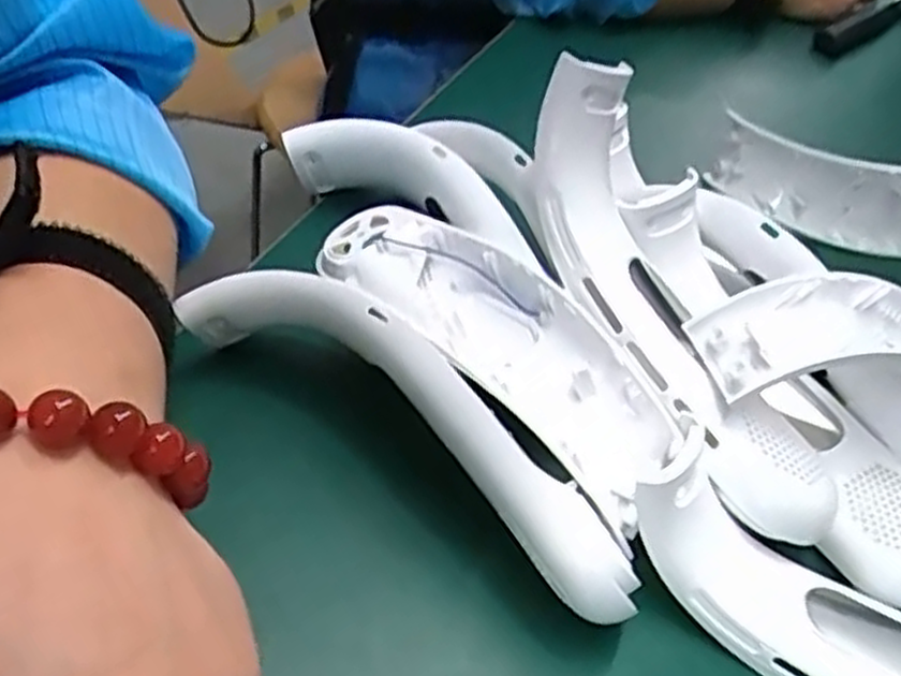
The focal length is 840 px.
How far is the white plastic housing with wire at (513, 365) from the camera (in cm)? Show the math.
Opposite edges: (365, 210), (659, 480)
Physical span: about 15.9 cm
Span in pixels = sqrt((659 - 365)^2 + (480 - 210)^2) = 399 px
Distance = focal length * physical span / span in pixels = 840 * 15.9 / 399 = 33.5 cm
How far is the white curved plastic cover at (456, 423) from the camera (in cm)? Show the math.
Opposite edges: (193, 290), (634, 613)
Physical span: about 19.4 cm
Span in pixels = sqrt((634 - 193)^2 + (613 - 290)^2) = 547 px
Distance = focal length * physical span / span in pixels = 840 * 19.4 / 547 = 29.8 cm
